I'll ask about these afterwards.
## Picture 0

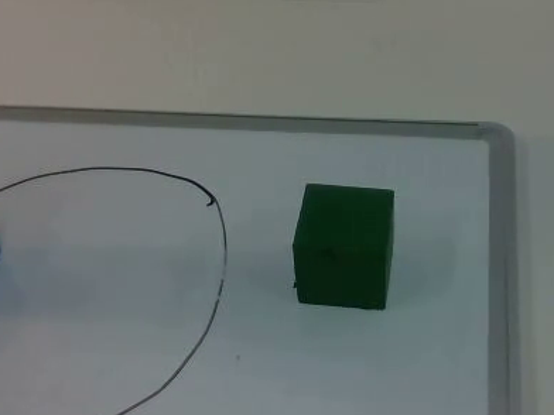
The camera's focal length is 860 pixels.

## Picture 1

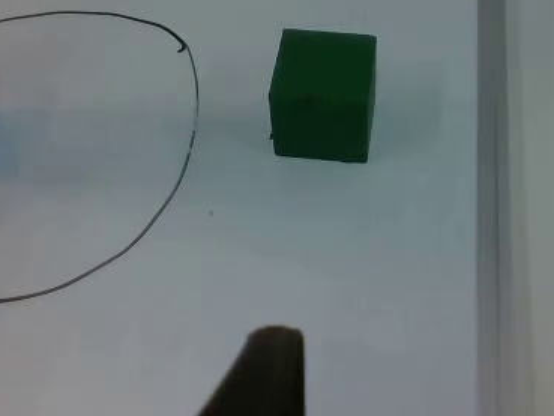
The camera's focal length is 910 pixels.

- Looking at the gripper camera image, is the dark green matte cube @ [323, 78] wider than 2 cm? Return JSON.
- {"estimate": true}
